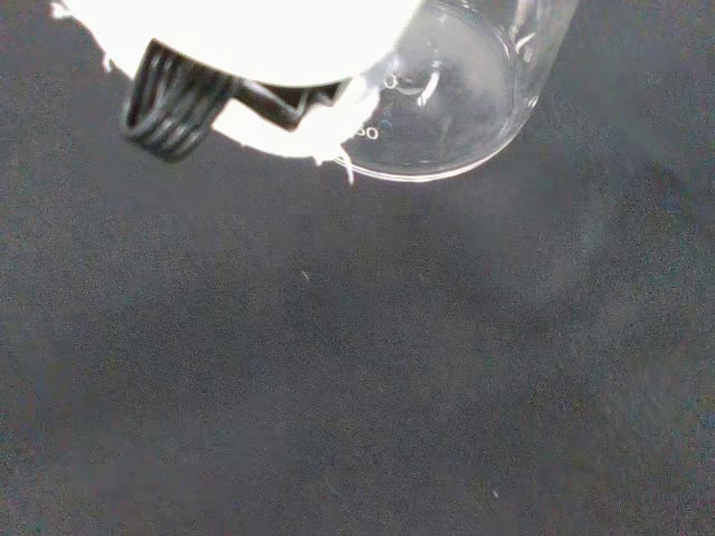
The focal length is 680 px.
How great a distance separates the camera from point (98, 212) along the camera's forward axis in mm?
199

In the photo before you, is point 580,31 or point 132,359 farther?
point 580,31

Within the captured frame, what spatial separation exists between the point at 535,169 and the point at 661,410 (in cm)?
8.1

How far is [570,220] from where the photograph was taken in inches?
8.17

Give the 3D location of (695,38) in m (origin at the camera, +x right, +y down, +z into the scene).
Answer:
(0.120, -0.083, 0.246)

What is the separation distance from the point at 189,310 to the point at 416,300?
6.3cm

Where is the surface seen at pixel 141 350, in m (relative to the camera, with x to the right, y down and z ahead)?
(-0.058, 0.021, 0.180)

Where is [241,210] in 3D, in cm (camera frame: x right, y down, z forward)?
(-3.5, -1.7, 20.2)

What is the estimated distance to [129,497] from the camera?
16.3 cm

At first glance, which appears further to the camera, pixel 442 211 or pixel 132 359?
pixel 442 211

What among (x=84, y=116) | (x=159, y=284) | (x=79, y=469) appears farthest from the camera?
(x=84, y=116)

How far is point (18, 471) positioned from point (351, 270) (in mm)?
97

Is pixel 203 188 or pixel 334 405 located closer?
pixel 334 405

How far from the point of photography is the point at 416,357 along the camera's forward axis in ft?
0.603

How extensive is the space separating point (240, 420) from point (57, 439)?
0.044 meters

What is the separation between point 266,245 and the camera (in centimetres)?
19.7

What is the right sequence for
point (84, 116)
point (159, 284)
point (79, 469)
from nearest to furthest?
point (79, 469) → point (159, 284) → point (84, 116)

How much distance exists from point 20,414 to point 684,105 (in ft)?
0.727

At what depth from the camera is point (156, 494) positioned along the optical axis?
16.4 centimetres

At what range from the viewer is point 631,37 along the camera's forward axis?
245mm

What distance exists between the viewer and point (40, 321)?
0.599ft

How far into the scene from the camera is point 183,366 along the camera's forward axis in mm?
179
